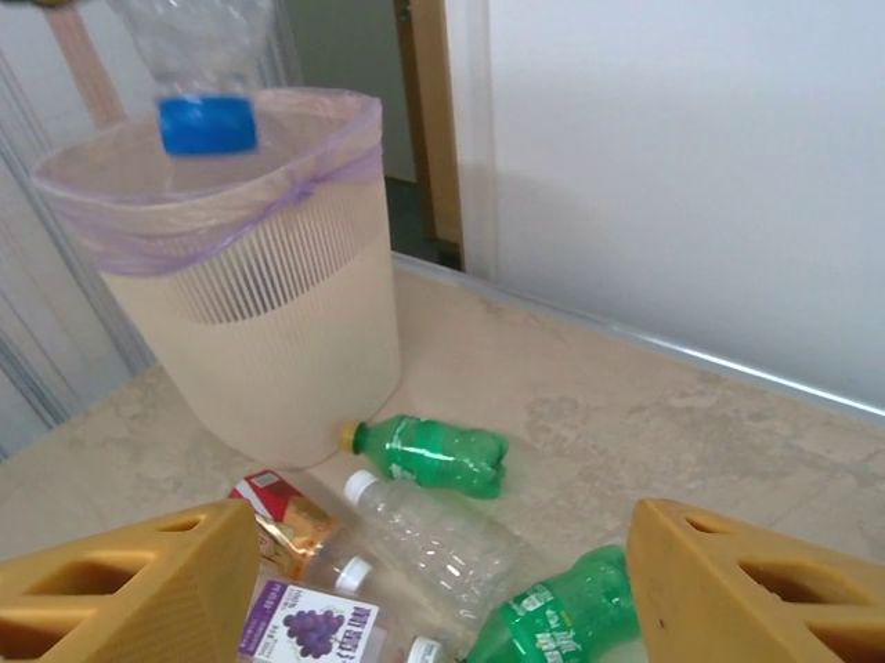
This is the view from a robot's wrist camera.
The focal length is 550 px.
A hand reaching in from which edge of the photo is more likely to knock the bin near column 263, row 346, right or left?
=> Left.
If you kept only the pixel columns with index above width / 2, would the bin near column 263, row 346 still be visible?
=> No.
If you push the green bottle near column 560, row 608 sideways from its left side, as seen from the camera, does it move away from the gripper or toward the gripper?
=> Away from the gripper.
